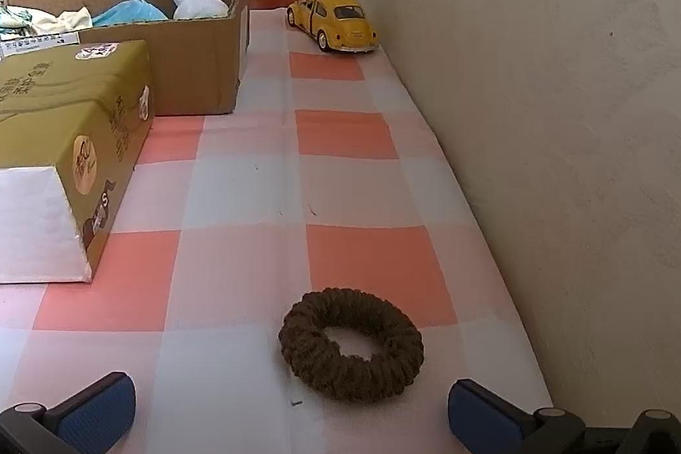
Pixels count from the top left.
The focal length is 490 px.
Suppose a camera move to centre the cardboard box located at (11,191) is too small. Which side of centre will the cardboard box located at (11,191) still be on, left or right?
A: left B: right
A
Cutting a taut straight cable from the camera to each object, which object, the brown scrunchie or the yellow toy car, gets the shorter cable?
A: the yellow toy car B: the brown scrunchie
B
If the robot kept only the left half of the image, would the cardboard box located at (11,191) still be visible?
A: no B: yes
B
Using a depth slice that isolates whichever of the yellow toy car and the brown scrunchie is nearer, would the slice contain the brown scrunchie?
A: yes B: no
A
